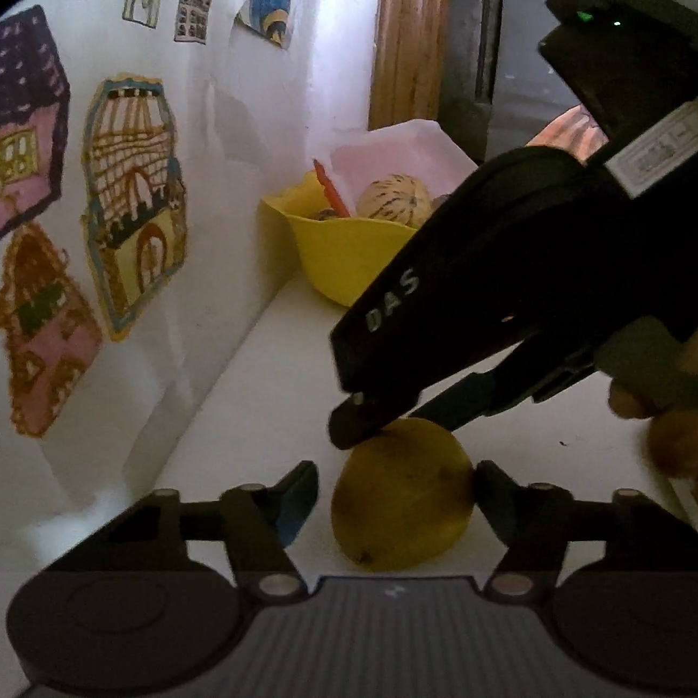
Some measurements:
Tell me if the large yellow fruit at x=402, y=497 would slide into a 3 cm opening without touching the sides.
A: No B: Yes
A
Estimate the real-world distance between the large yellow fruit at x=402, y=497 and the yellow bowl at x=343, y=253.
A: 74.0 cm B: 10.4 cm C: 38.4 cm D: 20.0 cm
D
